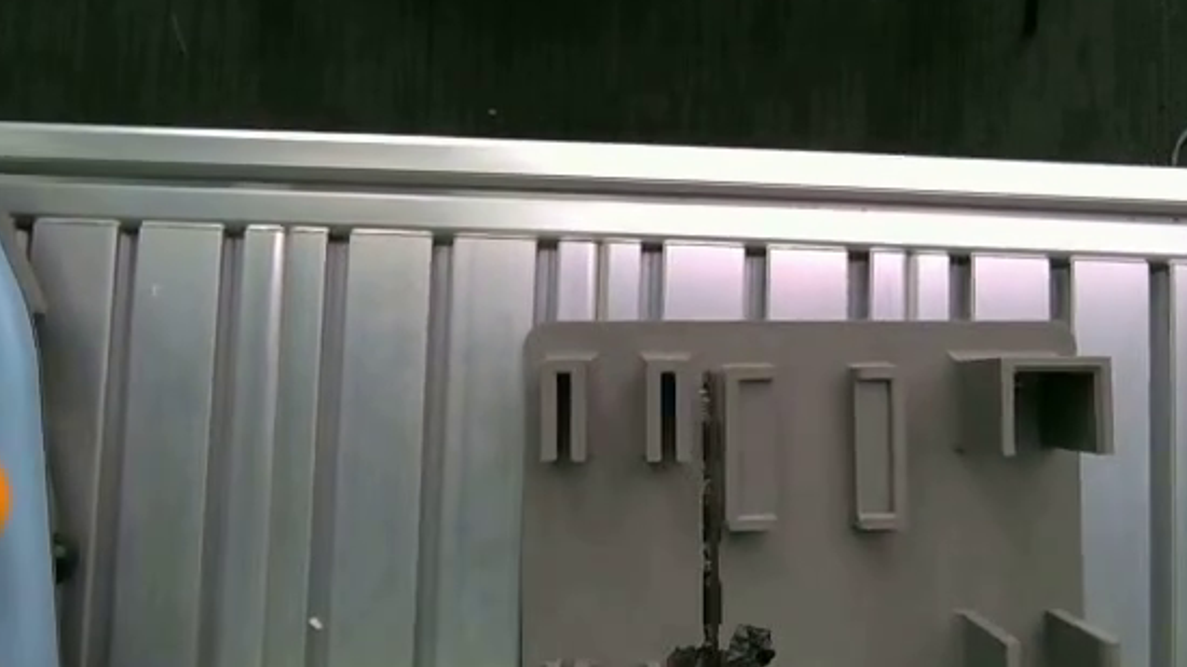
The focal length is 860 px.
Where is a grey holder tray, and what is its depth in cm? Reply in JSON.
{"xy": [903, 545], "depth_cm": 31.3}
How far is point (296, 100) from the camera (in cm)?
111.2
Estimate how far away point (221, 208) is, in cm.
31.8
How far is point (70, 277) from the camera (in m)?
0.314
